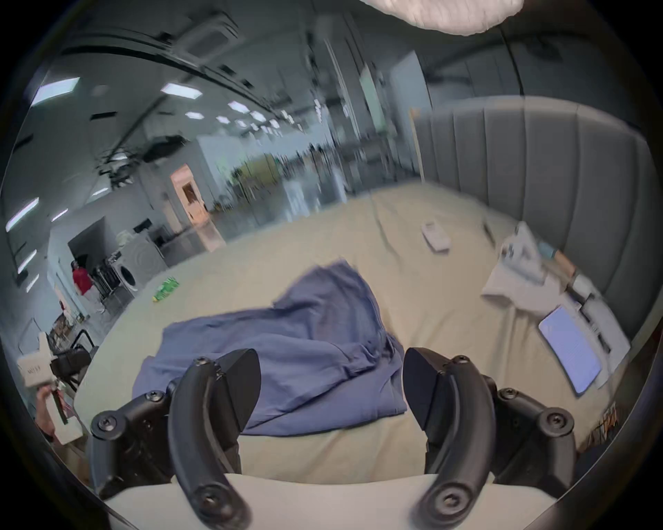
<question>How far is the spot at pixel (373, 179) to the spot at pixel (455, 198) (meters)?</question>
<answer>They're about 3.081 m apart.</answer>
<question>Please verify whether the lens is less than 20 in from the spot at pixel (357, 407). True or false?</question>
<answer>True</answer>
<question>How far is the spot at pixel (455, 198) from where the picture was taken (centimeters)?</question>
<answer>Maybe 63.8 cm.</answer>
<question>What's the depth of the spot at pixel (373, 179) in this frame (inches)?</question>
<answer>133.8 in or so.</answer>
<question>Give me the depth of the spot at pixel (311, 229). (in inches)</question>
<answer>Roughly 31.3 in.</answer>
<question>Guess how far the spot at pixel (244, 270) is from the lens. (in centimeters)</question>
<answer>66.6 cm, roughly.</answer>
